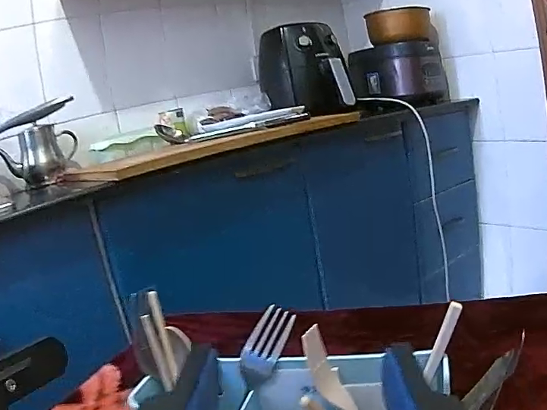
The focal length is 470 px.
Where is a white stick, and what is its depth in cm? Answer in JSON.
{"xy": [444, 333], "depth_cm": 25.5}
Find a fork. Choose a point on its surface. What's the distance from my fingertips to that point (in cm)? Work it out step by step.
Where the fingertips would meet: pixel (301, 365), depth ≈ 12.9 cm
Fork: pixel (263, 341), depth ≈ 29.7 cm
Ahead = object depth − fingertip depth = 29.7 − 12.9 = 16.8 cm
Right of the fingertips ≈ -2.3 cm
Down from the fingertips ≈ 3.1 cm
Distance = √(ahead² + right² + down²) = √(16.8² + (-2.3)² + 3.1²) = 17.2 cm
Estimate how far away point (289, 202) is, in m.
0.999
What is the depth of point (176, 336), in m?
0.297
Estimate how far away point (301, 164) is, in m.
1.013
